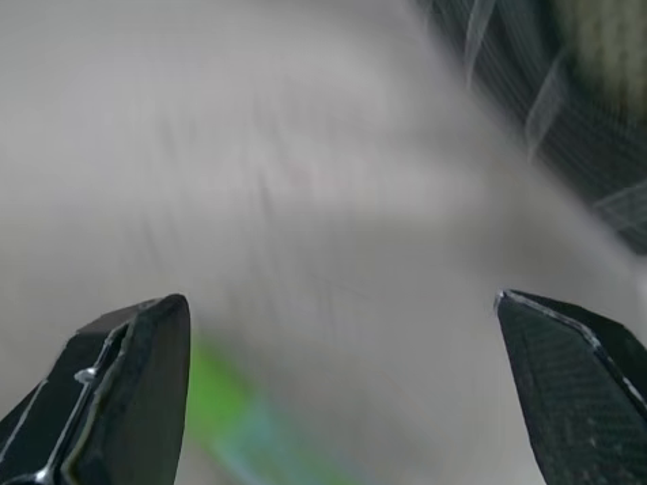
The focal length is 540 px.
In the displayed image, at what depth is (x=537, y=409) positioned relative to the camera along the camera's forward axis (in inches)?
3.49

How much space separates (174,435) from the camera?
3.26 inches

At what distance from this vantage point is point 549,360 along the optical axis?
0.085 m

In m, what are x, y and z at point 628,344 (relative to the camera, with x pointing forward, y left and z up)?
(0.074, -0.040, -0.013)

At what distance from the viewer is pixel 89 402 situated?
0.060 meters

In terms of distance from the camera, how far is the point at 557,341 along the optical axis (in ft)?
0.269

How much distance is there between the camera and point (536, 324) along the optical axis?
8.8 centimetres

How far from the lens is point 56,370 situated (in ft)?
0.210

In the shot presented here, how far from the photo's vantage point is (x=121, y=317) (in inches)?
3.07

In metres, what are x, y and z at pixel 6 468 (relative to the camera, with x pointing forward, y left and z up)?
(0.055, 0.034, -0.024)

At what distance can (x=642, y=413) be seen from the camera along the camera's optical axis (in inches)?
2.51
